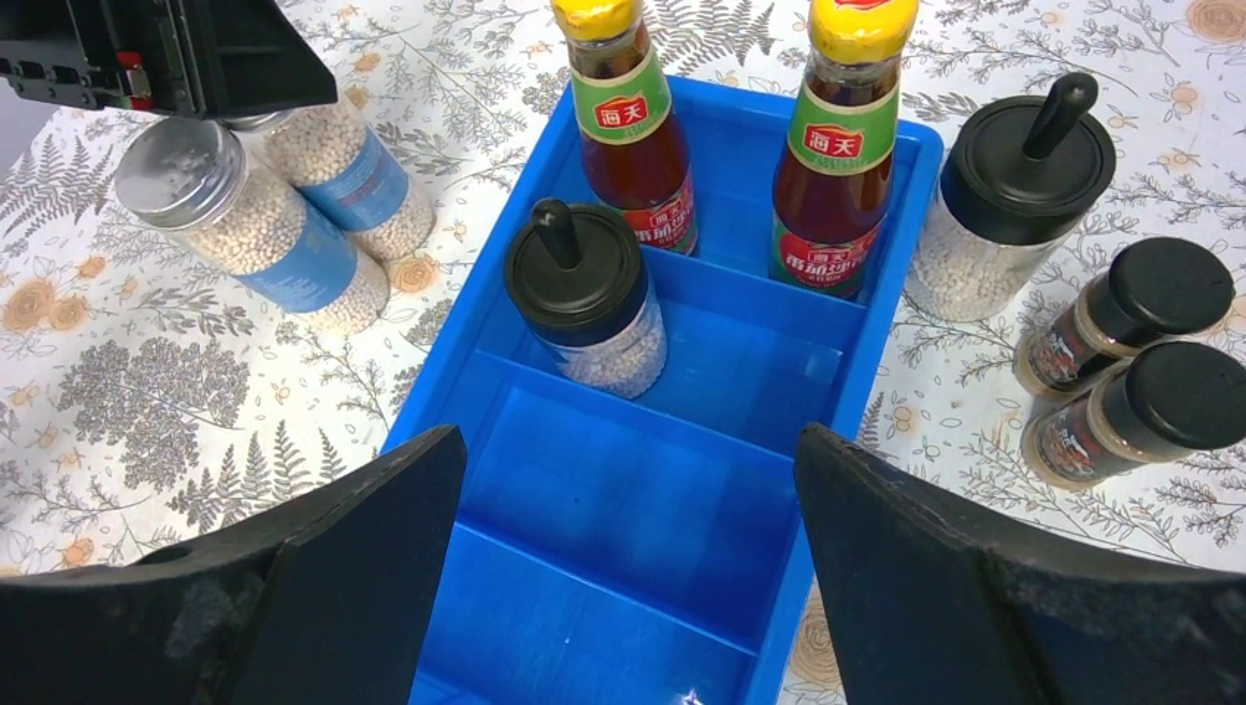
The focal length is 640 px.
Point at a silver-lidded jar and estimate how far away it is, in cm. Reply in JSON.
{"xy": [200, 191], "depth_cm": 28.7}
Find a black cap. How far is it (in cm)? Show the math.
Location: (1032, 162)
Edges: (1003, 98), (1056, 237)
Size in pixels = sqrt((1056 - 1003)**2 + (237 - 98)**2) = 149 px
Actual size ~ 6.5 cm
Depth = focal length * actual size / size in pixels = 640 * 6.5 / 149 = 27.9 cm
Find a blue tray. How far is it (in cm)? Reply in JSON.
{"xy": [625, 591], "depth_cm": 29.9}
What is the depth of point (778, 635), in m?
0.240
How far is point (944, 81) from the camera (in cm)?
41.0
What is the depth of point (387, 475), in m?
0.108
